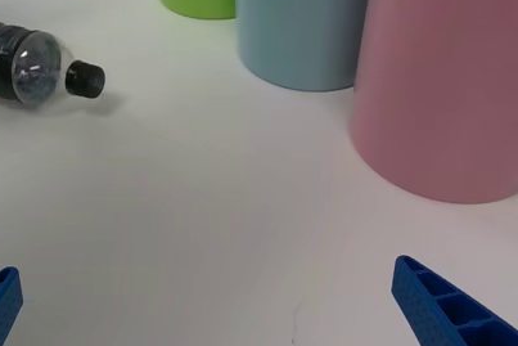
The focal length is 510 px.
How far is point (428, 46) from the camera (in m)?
0.305
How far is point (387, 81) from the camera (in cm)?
34.1
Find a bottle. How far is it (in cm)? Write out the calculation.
Location: (30, 68)
Opposite edges: (2, 96), (18, 27)
Apparent span = sqrt((18 - 2)**2 + (96 - 27)**2) = 71 px
Actual span ~ 6.0 cm
Distance = focal length * actual span / apparent span = 510 * 6.0 / 71 = 43.1 cm
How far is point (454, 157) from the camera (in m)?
0.339
